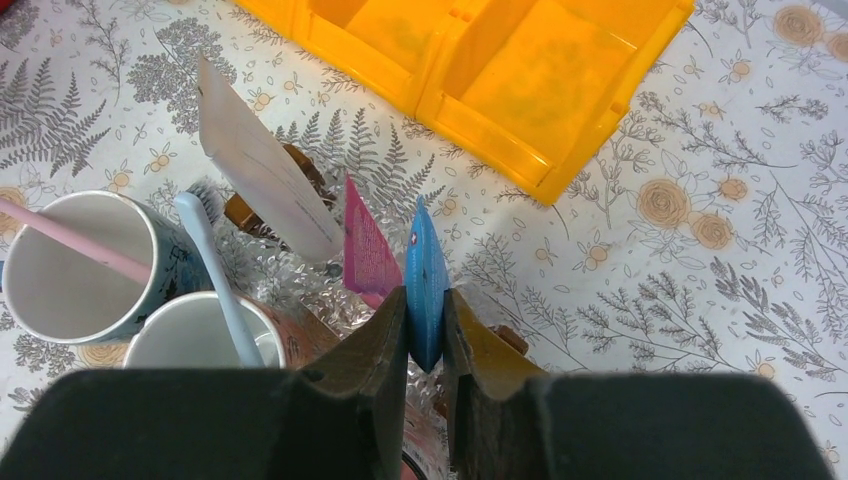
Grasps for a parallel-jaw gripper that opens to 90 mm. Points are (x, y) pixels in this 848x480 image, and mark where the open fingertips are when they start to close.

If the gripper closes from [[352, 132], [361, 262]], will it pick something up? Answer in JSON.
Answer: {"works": false, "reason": "finger_hits_object"}

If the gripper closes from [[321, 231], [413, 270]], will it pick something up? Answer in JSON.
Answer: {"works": true}

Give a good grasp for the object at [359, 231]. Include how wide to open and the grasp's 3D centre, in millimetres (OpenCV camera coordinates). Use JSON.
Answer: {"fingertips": [[333, 247], [399, 247]], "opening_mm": 30, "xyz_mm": [-28, 1, 196]}

